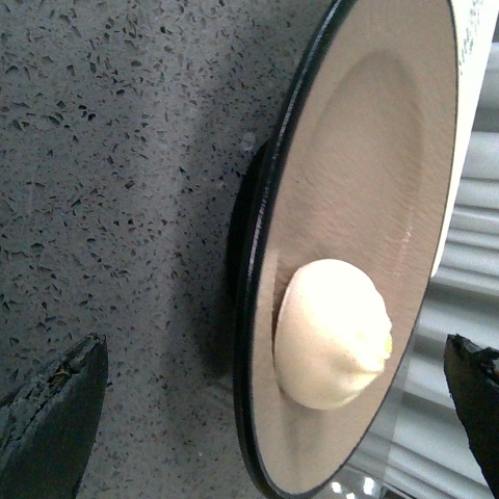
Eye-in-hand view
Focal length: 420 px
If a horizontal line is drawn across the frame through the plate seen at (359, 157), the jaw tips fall below it.
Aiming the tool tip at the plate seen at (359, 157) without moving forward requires 0.054 m right and 0.009 m up.
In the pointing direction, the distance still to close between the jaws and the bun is 0.033 m.
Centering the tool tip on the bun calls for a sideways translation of 0.026 m right.
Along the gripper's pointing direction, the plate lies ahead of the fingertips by 0.126 m.
